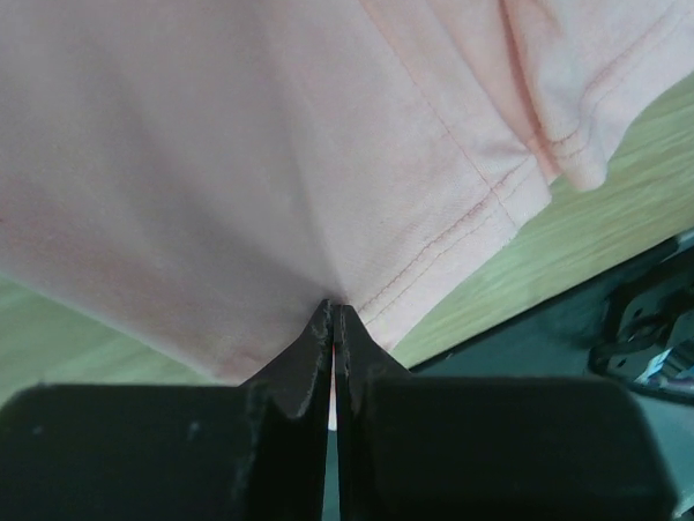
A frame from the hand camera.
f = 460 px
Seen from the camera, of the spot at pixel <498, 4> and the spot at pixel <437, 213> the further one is the spot at pixel <437, 213>.
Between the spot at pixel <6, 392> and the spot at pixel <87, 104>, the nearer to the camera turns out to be the spot at pixel <87, 104>.
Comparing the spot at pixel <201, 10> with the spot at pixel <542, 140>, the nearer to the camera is the spot at pixel <201, 10>.
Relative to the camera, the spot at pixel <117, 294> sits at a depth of 12 centimeters.
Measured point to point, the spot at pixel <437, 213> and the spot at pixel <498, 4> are 6 centimeters apart.
